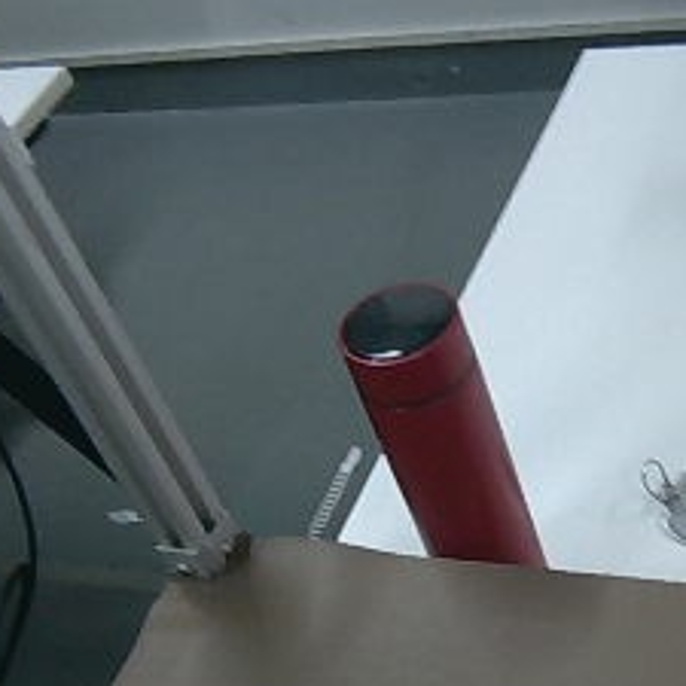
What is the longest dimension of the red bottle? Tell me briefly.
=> Roughly 144 mm.
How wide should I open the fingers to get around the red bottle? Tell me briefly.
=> Close to 53 mm.
